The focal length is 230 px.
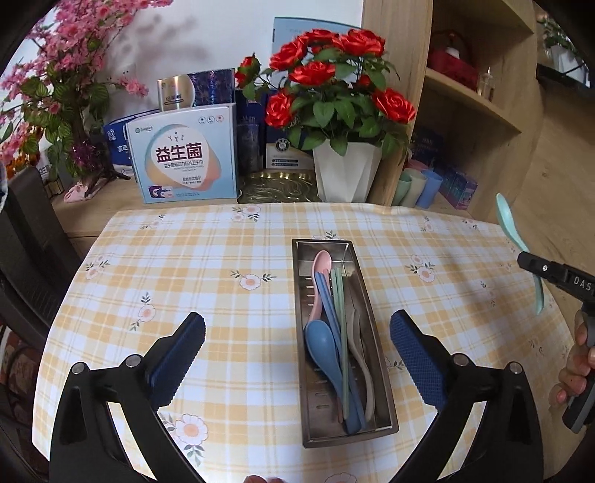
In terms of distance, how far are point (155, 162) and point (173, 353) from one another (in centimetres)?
54.5

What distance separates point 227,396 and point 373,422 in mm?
167

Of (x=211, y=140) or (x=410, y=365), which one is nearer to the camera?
(x=410, y=365)

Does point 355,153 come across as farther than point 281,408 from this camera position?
Yes

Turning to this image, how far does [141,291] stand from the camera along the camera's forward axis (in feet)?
0.978

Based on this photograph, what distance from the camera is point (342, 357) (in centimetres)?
23.8

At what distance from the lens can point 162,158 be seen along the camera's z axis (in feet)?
1.489

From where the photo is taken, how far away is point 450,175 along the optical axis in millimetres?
650

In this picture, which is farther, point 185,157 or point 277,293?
point 185,157

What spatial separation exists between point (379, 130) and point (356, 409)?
0.414m

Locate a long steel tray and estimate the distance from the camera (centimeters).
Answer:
(321,242), 35.6 centimeters

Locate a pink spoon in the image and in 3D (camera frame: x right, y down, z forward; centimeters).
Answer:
(320, 263), at (3.8, 2.5, 35.4)

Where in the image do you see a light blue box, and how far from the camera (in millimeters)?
[186, 156], 464 millimeters

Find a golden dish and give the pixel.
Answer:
[279,186]

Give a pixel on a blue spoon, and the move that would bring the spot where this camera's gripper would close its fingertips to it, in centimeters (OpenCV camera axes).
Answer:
(321, 340), offset (3.0, 7.6, 12.3)

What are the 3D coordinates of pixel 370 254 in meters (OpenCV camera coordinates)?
(0.137, 0.014, 0.403)

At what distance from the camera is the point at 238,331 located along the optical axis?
0.901ft

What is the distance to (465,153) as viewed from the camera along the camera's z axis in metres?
0.617

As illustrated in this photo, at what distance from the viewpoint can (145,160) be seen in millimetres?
448

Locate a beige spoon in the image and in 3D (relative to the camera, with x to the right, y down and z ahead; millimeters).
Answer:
(360, 347), at (78, 123, 252)

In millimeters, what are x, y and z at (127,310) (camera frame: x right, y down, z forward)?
(-255, 96, 269)

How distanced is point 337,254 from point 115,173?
2.765 feet

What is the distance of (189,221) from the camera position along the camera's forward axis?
1.431 ft
